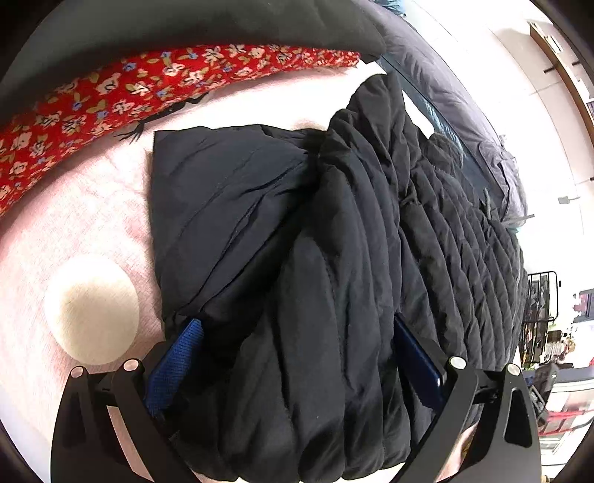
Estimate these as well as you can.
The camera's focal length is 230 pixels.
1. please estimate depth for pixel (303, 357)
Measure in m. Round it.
About 0.07 m.
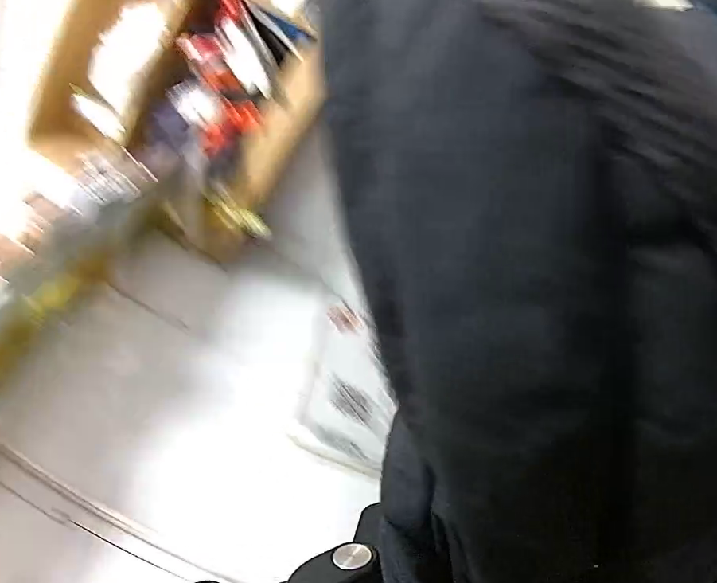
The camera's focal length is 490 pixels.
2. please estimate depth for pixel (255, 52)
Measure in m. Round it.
About 1.27 m.
